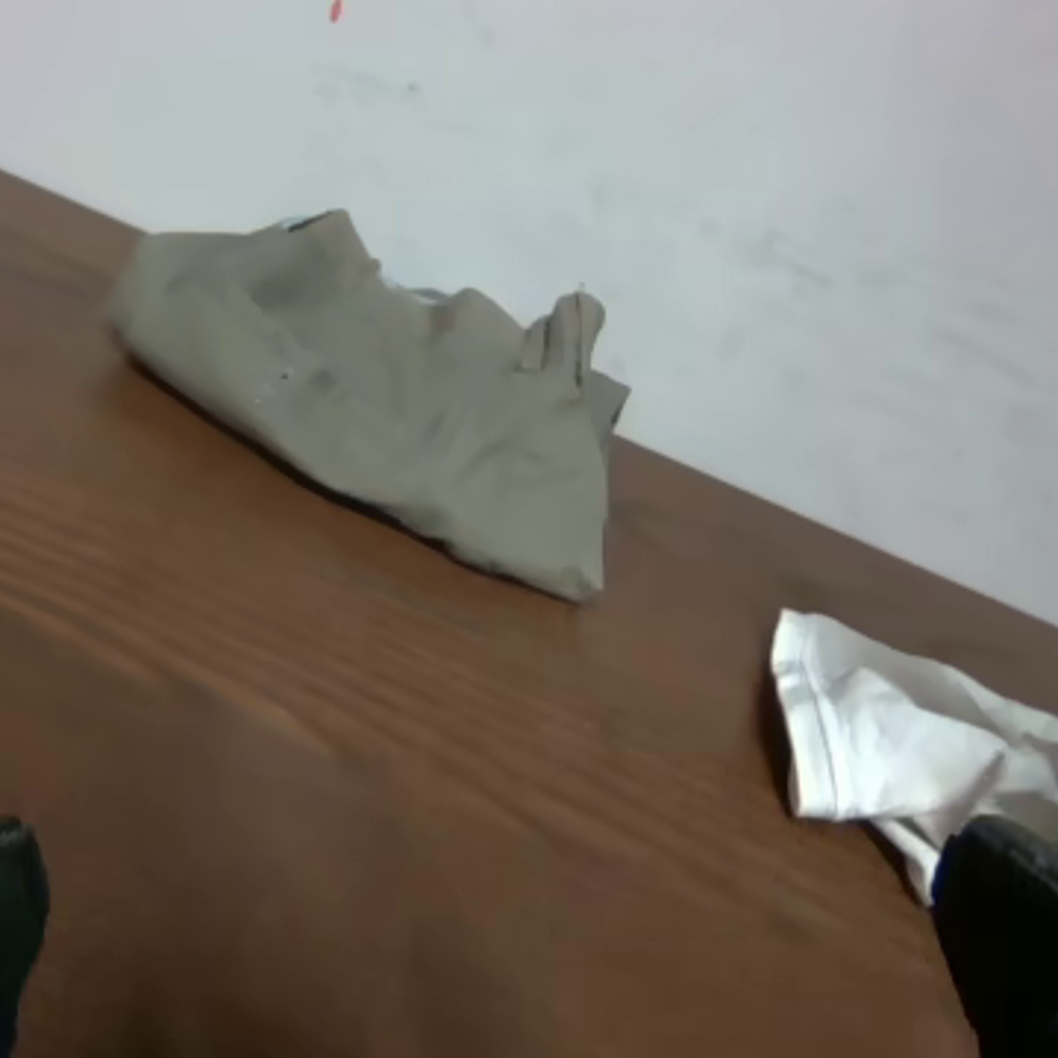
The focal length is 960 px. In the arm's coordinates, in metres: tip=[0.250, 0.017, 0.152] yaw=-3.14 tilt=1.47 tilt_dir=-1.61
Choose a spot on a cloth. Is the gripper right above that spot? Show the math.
Cloth: at (436, 407)
Going straight down, the gripper lands: below the picture
Error right in the picture ≈ 0.016 m
Error up in the picture ≈ 0.361 m
Picture right, in the arm's axes = (cos(yaw), sin(yaw)) = (cos(-3.14), sin(-3.14)) = (-1.000, -0.002)
Picture up, in the arm's axes = (-sin(yaw), cos(yaw)) = (0.002, -1.000)
Move = error right × picture right + error up × picture up = 0.016 × (-1.000, -0.002) + 0.361 × (0.002, -1.000) = (-0.015, -0.361) m
New position = tip + move = (0.250, 0.017) + (-0.015, -0.361) = (0.235, -0.344) m
Distance to move = √((-0.015)² + (-0.361)²) = 0.361 m
Lined up (within 0.02 m)? 0.361 ≥ 0.02, so no
